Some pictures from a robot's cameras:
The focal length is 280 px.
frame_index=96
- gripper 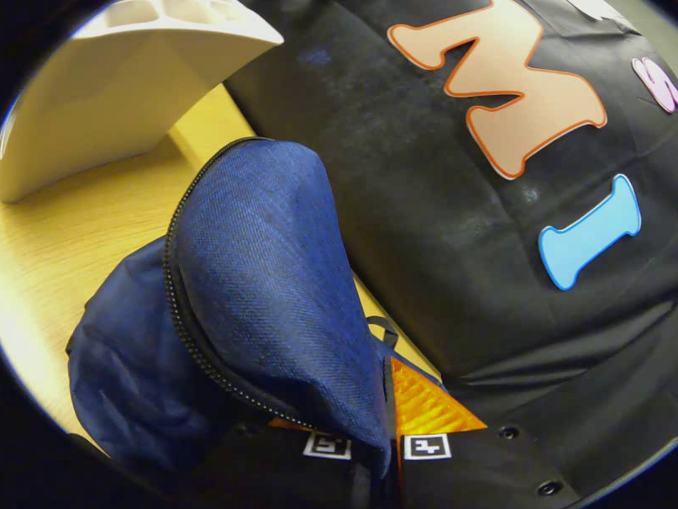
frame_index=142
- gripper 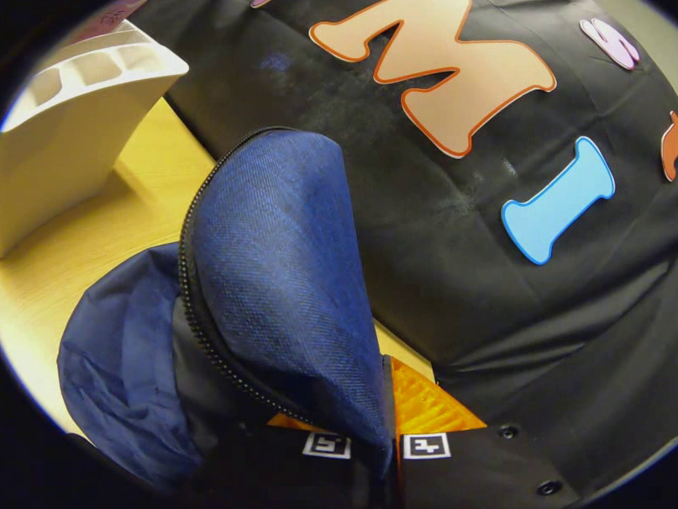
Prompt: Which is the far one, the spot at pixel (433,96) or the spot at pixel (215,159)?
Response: That's the spot at pixel (215,159).

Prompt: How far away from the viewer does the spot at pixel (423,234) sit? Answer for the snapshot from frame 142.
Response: The depth is 417 millimeters.

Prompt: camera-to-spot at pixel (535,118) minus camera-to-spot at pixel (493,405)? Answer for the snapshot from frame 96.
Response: -228 millimeters.

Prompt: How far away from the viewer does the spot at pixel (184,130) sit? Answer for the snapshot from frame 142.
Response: 430 millimeters.

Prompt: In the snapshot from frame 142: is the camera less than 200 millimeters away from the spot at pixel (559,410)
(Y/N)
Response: N

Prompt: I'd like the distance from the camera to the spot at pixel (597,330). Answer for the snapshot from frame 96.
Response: That's 377 millimeters.

